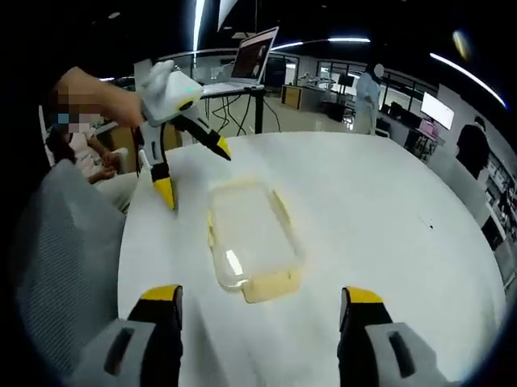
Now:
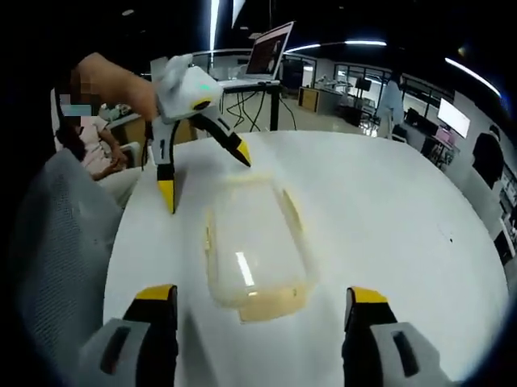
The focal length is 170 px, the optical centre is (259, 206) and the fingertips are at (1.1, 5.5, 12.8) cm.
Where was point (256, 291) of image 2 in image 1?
[256, 276]
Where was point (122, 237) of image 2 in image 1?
[127, 240]
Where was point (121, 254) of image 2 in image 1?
[129, 256]
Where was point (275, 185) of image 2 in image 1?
[265, 187]
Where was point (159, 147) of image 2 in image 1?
[151, 148]
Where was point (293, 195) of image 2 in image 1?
[282, 194]
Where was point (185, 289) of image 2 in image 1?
[191, 284]
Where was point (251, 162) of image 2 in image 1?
[232, 157]
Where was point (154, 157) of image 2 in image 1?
[148, 159]
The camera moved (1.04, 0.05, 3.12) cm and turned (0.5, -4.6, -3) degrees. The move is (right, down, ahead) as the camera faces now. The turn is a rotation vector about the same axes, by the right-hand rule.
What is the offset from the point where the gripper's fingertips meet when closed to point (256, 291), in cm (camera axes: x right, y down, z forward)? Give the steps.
Match in image 1: (256, 276)
Lens distortion: too large to triangulate
Estimated depth ≈ 14.8 cm
Right of the camera ≈ -0.4 cm
Down from the camera ≈ 8.1 cm
Offset = (right, down, depth) − fingertips = (-0.4, 8.1, 14.8) − (1.1, 5.5, 12.8) = (-1.5, 2.6, 2.0) cm
Between the fingers? no
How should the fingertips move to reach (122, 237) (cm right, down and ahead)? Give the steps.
Match in image 1: (127, 240)
Lens distortion: too large to triangulate
Estimated depth ≈ 18.2 cm
Right of the camera ≈ -19.7 cm
Down from the camera ≈ 4.4 cm
Offset = (right, down, depth) − fingertips = (-19.7, 4.4, 18.2) − (1.1, 5.5, 12.8) = (-20.8, -1.1, 5.4) cm
Between the fingers? no
